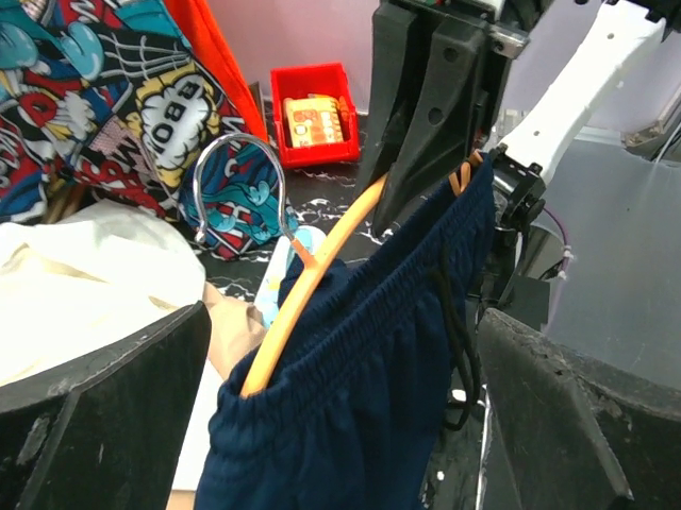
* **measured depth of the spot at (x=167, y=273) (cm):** 56
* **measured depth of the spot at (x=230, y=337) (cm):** 52
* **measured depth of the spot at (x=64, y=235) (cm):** 53
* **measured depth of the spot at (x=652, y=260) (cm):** 61
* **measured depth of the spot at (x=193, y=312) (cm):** 13
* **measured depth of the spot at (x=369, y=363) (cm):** 27
